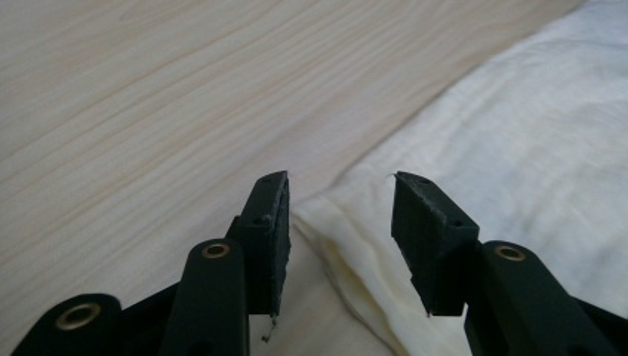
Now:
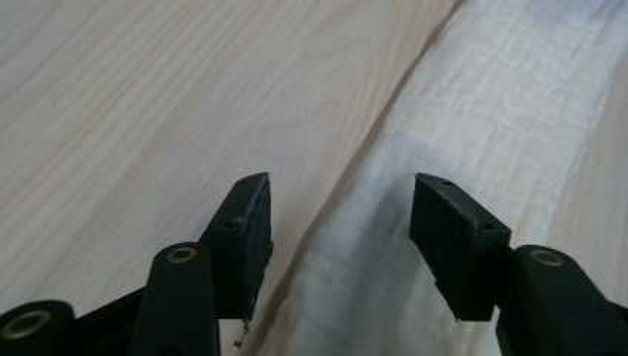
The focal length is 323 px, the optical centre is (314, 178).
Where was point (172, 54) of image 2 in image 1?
[349, 51]
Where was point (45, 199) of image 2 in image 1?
[246, 119]
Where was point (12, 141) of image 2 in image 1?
[234, 77]
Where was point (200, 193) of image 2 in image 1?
[350, 148]
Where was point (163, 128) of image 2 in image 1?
[333, 98]
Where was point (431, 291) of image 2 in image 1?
hidden
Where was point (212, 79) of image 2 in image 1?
[374, 76]
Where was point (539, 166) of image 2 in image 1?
[625, 214]
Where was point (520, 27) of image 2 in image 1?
out of view
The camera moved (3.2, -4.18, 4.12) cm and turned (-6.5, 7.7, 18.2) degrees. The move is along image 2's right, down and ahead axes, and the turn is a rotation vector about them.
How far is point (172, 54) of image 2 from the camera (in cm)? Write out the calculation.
Match in image 1: (349, 51)
Lens distortion: small
Corrected for the turn = (349, 51) rotated by (6.5, -7.7, -18.2) degrees = (257, 9)
Shift in x = 257 - 172 = 85 px
Pixels from centre = 257 - 314 = -57 px
Depth = (focal length * move right - pixels from centre * move ahead) / shift = (323 * 3.2 - (-57) * 4.12) / 85 = (1033.6 - (-234.84)) / 85 = 1268.44 / 85 = 14.9 cm
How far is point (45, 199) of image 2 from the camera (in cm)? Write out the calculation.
Match in image 1: (246, 119)
Lens distortion: small
Corrected for the turn = (246, 119) rotated by (6.5, -7.7, -18.2) degrees = (175, 111)
Shift in x = 175 - 45 = 130 px
Pixels from centre = 175 - 314 = -139 px
Depth = (focal length * move right - pixels from centre * move ahead) / shift = (323 * 3.2 - (-139) * 4.12) / 130 = (1033.6 - (-572.68)) / 130 = 1606.28 / 130 = 12.4 cm
